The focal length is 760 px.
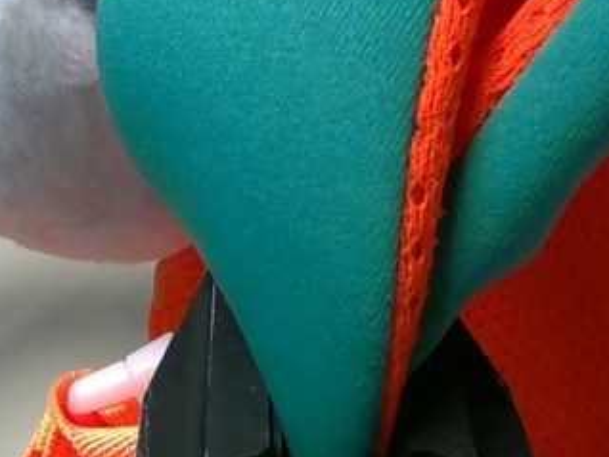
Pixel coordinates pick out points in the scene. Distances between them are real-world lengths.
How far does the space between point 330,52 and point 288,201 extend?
1.5 centimetres

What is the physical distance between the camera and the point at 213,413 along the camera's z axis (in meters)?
0.083

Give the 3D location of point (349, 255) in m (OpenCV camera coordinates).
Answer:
(0.004, 0.003, 0.075)

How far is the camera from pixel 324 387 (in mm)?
78

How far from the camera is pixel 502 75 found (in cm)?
7.1

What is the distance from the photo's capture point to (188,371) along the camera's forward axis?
3.53 inches

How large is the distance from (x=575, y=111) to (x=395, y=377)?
0.100 feet

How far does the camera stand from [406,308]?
7.4 centimetres

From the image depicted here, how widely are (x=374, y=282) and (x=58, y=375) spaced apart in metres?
0.289

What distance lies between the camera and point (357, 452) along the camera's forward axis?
7.9 cm

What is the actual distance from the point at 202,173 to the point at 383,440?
0.112 feet

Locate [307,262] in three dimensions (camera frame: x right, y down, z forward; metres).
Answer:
(0.000, 0.003, 0.077)

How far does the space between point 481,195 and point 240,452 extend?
0.035 metres

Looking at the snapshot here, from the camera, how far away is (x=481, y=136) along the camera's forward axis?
7.1cm

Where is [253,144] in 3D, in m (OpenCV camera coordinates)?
(-0.005, -0.009, 0.076)

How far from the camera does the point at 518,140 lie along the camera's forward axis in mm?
70

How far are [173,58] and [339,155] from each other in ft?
0.069

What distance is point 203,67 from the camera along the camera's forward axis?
0.077 m
